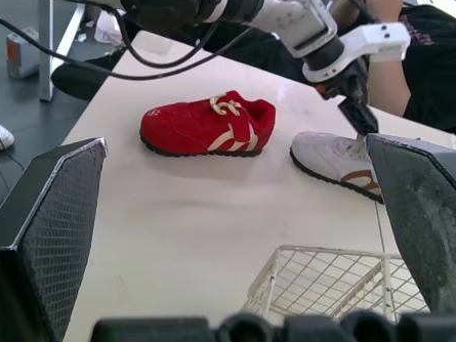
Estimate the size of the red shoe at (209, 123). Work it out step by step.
True size ≈ 16.2 cm
Opposite edges: (141, 123), (274, 123)
Size in pixels = 274 - 141 = 133 px
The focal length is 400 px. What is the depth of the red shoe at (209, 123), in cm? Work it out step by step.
Distance from the camera = focal length · true size / size in pixels = 400 · 16.2 / 133 = 48.7 cm
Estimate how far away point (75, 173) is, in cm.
8.3
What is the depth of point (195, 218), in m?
0.429
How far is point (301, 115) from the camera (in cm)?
61.5
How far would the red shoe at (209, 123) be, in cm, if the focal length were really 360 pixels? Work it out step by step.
Distance from the camera = focal length · true size / size in pixels = 360 · 16.2 / 133 = 43.8 cm
